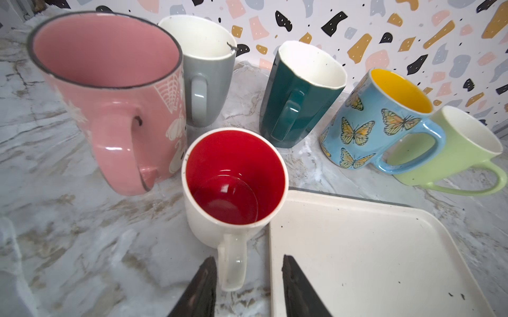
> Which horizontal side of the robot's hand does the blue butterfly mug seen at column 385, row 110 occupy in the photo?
right
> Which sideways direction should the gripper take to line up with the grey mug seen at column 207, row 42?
left
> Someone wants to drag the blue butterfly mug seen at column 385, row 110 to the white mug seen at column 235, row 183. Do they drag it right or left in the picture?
left
